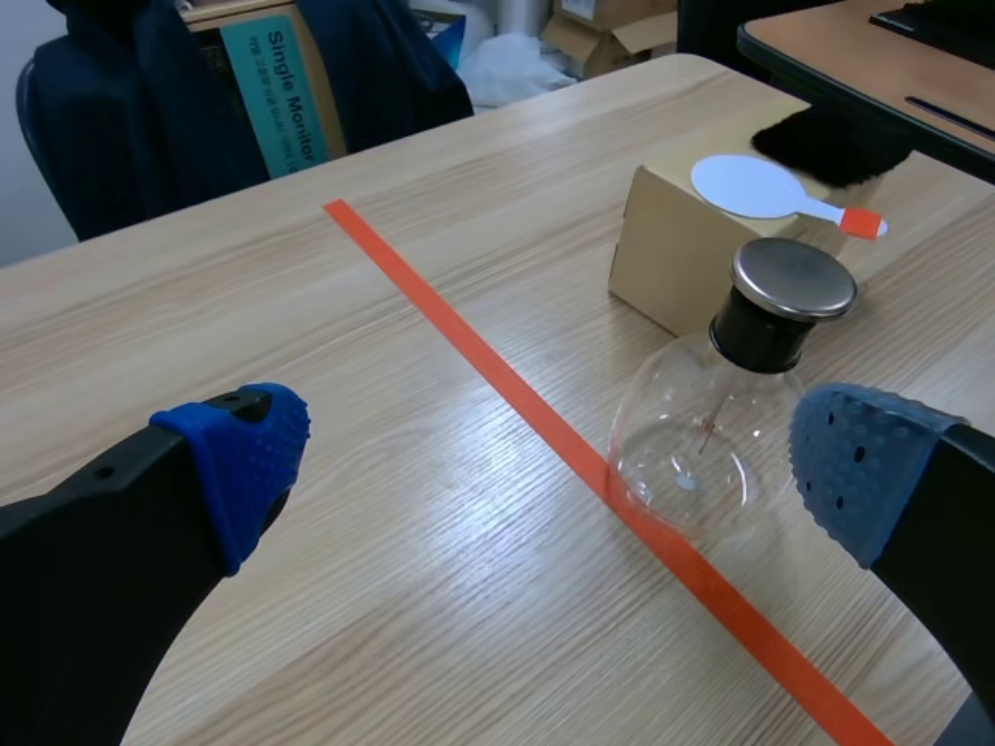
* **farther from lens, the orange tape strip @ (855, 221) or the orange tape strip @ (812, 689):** the orange tape strip @ (855, 221)
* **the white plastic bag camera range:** 2148 mm
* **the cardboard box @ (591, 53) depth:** 2241 mm
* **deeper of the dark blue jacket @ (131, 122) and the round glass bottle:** the dark blue jacket
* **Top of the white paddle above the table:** 106 mm
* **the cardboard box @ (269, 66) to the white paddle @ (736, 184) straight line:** 437 mm
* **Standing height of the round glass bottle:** 155 mm
